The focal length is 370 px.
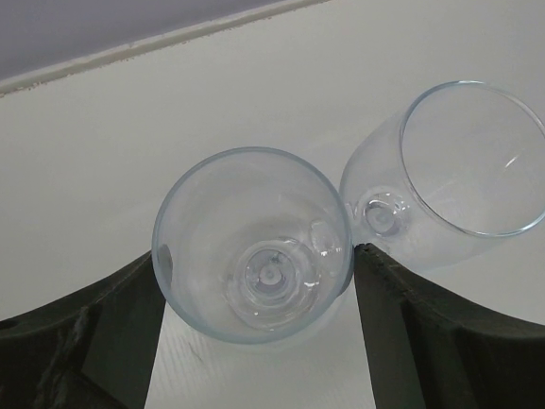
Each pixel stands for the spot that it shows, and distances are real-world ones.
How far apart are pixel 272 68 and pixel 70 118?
193mm

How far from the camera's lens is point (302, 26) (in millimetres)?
377

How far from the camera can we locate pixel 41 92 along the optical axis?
1.122 ft

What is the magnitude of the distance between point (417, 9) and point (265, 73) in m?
0.18

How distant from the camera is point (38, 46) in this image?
13.03 inches

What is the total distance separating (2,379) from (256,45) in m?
0.36

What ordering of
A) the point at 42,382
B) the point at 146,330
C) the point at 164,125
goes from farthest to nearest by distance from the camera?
the point at 164,125
the point at 146,330
the point at 42,382

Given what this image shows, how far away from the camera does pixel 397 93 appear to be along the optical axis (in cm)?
36.2

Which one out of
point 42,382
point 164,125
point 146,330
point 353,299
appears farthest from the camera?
point 164,125

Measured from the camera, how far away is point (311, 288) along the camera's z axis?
162 millimetres

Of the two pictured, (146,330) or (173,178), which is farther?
(173,178)

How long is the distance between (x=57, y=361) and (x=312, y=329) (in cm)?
24.7

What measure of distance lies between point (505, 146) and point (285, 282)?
0.360 ft

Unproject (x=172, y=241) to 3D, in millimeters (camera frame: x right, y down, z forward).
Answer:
(-39, 14, 144)

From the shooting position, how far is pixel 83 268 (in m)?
0.30

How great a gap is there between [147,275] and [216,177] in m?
0.04

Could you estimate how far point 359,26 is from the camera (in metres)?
0.38

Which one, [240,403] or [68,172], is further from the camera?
[68,172]

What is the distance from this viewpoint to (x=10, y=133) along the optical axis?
0.33 m

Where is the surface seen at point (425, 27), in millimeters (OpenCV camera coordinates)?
(163, -188, 386)

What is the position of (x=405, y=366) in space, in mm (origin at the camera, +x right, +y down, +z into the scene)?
(33, 40, 89)

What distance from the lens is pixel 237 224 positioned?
0.16 metres

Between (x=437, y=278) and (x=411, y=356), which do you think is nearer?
(x=411, y=356)
